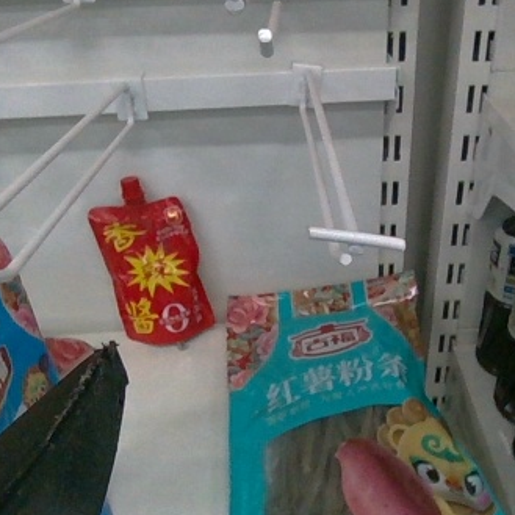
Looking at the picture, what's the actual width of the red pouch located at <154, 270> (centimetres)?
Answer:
About 8.9 centimetres
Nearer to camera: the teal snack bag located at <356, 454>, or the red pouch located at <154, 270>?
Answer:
The teal snack bag
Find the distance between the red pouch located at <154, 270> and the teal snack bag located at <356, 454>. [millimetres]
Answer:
About 276 millimetres
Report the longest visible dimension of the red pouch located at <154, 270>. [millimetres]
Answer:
About 174 millimetres
